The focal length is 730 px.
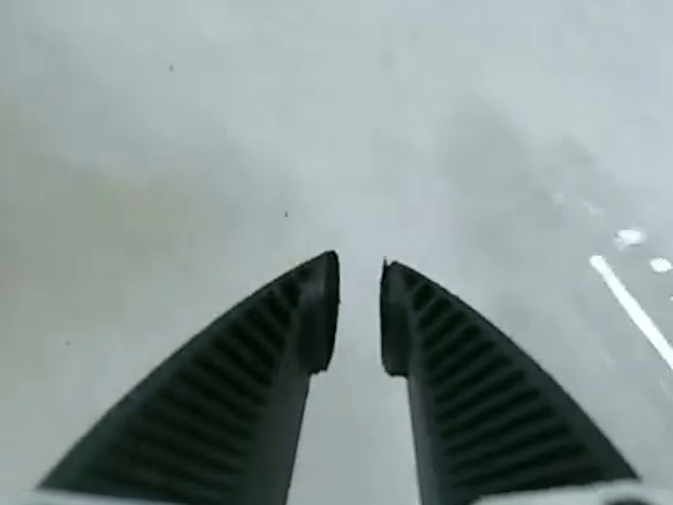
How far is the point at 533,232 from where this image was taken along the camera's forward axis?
18.8 centimetres

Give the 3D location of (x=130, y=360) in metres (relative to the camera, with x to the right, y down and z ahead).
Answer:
(-0.056, 0.029, 0.206)

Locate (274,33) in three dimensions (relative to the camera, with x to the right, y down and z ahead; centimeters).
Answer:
(-1.5, -5.4, 17.8)

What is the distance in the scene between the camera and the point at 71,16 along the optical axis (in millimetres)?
182

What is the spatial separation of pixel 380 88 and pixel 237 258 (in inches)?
2.31

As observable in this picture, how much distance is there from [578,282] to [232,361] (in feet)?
0.37

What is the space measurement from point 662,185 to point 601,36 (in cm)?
4.1

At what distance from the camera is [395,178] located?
18.7cm

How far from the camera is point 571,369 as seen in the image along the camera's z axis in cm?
19.8

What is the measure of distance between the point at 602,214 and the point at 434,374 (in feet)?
0.33

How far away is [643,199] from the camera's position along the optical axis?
0.18 metres

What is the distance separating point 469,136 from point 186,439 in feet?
0.37

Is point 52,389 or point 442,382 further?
point 52,389

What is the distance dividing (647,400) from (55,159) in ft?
0.56

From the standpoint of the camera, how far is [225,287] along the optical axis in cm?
19.8

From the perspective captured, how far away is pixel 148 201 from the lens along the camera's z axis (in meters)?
0.19

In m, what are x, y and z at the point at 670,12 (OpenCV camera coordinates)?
(0.081, -0.058, 0.168)

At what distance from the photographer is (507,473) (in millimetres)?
87

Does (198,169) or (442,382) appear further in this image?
(198,169)

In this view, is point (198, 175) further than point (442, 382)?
Yes

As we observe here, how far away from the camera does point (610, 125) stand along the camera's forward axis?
0.582 feet
